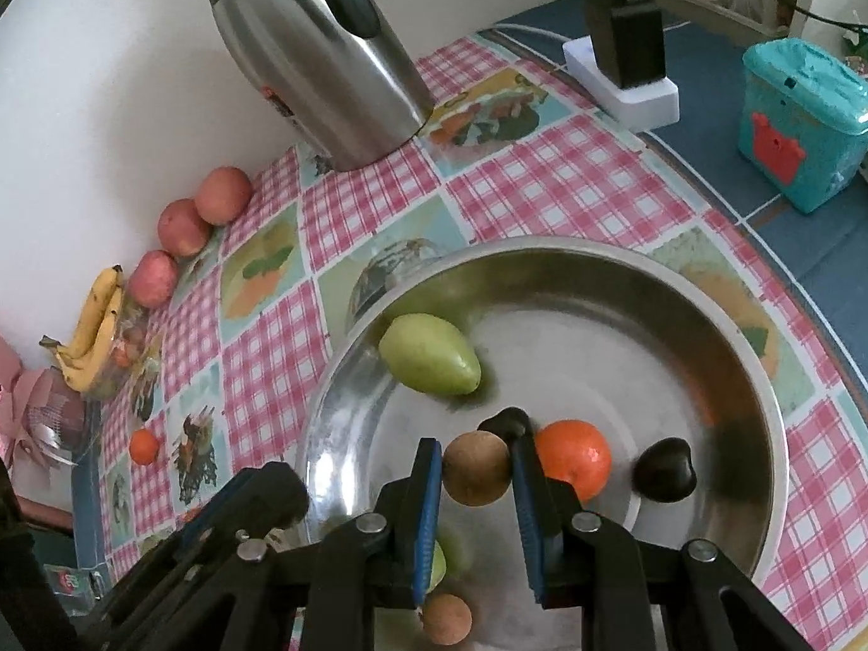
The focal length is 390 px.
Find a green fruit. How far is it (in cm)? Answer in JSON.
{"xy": [426, 353], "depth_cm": 17.8}
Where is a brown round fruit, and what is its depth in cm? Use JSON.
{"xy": [447, 619], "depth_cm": 14.3}
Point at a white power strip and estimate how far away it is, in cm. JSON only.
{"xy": [651, 105], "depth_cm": 19.8}
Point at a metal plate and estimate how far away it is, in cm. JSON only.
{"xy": [594, 334], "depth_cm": 18.2}
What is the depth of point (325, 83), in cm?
22.8
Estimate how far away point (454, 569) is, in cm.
16.9
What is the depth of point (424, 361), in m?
0.178
